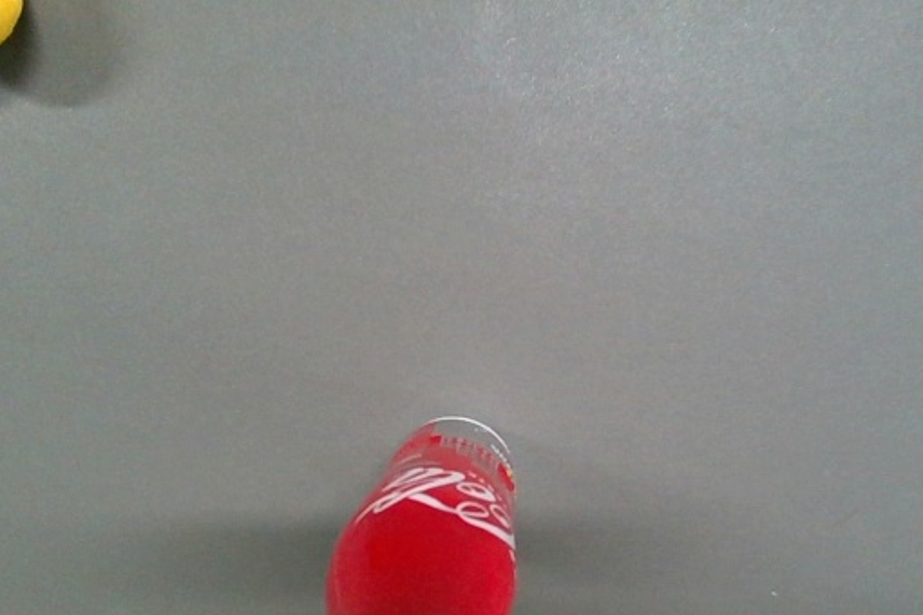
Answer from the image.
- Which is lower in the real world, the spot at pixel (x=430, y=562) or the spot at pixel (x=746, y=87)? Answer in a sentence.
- It's the spot at pixel (x=746, y=87).
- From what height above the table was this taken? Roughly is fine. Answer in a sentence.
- The camera is at 0.29 metres.
